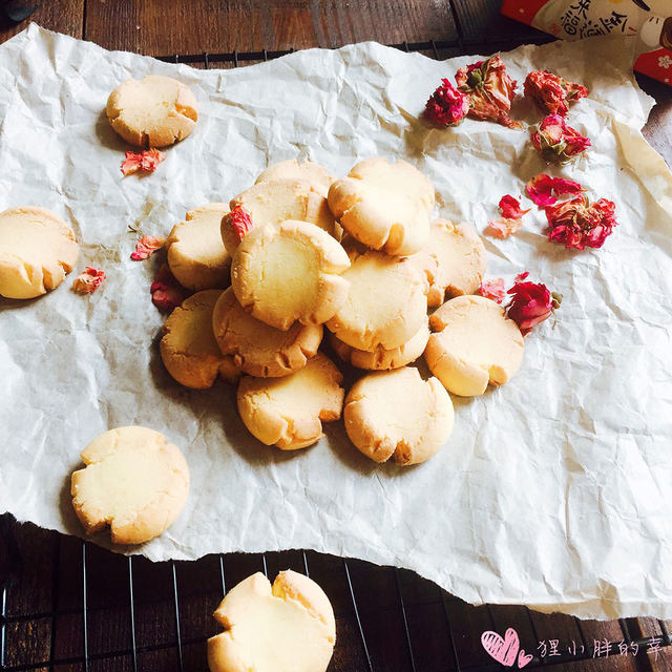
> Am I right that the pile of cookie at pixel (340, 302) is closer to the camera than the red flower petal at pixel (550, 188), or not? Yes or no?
yes
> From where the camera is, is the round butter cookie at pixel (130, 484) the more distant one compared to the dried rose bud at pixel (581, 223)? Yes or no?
no
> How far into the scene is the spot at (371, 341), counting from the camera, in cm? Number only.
39.1
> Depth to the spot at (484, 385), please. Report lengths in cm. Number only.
41.0
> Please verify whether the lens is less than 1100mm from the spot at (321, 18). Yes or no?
yes
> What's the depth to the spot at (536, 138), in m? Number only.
0.479
